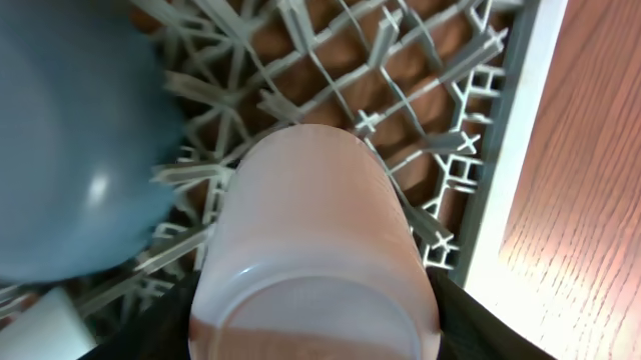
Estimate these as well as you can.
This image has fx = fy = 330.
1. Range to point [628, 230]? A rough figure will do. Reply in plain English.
The distance between the lens and point [628, 230] is 0.25 metres.
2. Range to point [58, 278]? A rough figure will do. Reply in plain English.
The distance between the lens and point [58, 278] is 0.20 metres.
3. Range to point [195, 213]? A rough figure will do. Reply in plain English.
The distance between the lens and point [195, 213] is 0.27 metres.
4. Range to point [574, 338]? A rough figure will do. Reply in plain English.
The distance between the lens and point [574, 338] is 0.26 metres.
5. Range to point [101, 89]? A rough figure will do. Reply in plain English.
The distance between the lens and point [101, 89] is 0.17 metres.
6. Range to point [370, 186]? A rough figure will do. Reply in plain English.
The distance between the lens and point [370, 186] is 0.10 metres.
